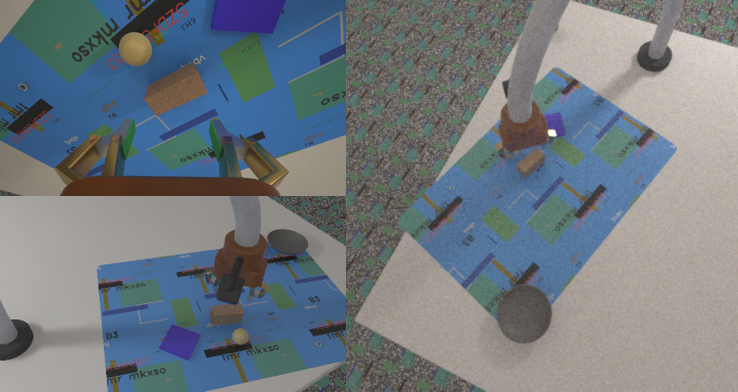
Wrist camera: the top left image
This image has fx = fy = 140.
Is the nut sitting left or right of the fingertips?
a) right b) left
b
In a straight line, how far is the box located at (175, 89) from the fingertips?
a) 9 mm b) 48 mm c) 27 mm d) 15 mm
b
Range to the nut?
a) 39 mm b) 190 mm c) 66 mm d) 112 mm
b
